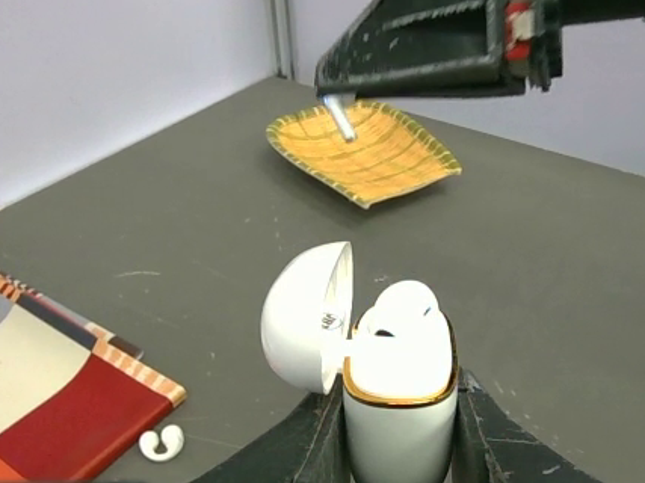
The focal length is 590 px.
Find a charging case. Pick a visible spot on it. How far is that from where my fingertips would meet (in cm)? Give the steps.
Where the fingertips would meet: pixel (401, 384), depth ≈ 14.9 cm
Charging case: pixel (395, 359), depth ≈ 11.2 cm
Ahead = object depth - fingertip depth = 11.2 - 14.9 = -3.7 cm
Right of the fingertips ≈ -0.1 cm
Down from the fingertips ≈ -1.0 cm
Total distance = √(ahead² + right² + down²) = √((-3.7)² + (-0.1)² + (-1.0)²) = 3.8 cm
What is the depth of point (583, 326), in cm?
49.5
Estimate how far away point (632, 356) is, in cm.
47.1
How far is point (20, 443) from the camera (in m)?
0.391
